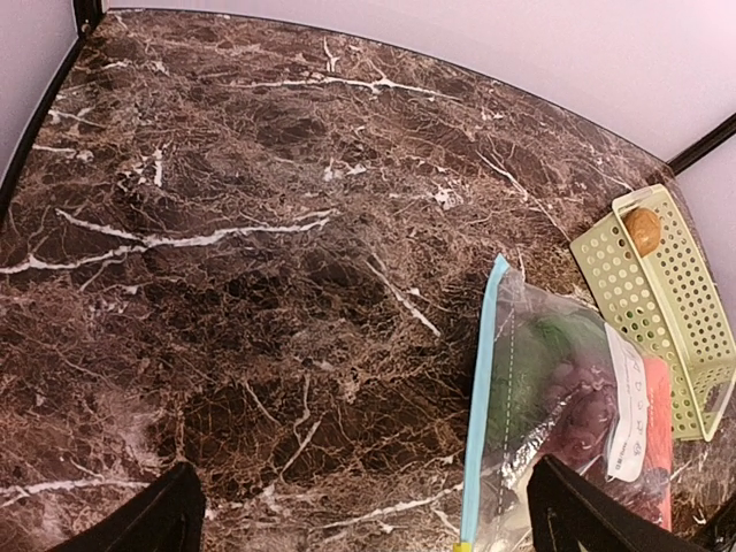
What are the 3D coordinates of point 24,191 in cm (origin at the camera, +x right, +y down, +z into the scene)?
(-27.7, -7.2, 24.0)

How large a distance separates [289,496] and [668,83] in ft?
2.82

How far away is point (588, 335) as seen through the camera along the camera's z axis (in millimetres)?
252

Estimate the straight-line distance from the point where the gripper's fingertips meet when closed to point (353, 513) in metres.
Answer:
0.18

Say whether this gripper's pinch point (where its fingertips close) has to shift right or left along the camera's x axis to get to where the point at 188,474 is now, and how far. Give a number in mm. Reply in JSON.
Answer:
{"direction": "left", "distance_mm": 47}

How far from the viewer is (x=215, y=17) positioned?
1.252ft

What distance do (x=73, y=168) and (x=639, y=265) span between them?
0.54 metres

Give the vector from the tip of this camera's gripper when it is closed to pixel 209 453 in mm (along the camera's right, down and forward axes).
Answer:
(-99, 61, 135)

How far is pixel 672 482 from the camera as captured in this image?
1.151ft

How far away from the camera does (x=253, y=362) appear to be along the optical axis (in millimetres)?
261

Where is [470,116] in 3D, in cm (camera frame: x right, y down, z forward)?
(14.0, -20.0, 45.0)

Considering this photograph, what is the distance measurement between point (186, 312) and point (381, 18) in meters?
0.44

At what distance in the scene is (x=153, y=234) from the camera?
269mm

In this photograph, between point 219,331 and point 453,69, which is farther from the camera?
point 453,69

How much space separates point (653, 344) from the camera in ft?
1.09

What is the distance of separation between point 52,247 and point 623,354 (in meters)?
0.43

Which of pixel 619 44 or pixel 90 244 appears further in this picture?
pixel 619 44

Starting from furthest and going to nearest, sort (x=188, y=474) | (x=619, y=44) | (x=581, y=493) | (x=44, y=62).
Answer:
(x=619, y=44) > (x=44, y=62) > (x=188, y=474) > (x=581, y=493)

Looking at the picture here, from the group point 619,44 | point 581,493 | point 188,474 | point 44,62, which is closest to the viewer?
point 581,493

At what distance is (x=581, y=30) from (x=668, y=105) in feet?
1.03

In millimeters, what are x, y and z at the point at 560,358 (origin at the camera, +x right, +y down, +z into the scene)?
(141, 56, 246)

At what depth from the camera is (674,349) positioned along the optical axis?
0.31 m

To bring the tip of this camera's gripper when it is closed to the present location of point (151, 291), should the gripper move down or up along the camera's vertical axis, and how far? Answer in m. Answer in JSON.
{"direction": "up", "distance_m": 0.044}

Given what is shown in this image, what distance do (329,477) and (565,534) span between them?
7.88 inches

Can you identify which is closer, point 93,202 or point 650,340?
point 93,202

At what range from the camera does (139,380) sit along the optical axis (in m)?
0.23

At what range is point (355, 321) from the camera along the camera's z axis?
0.30 meters
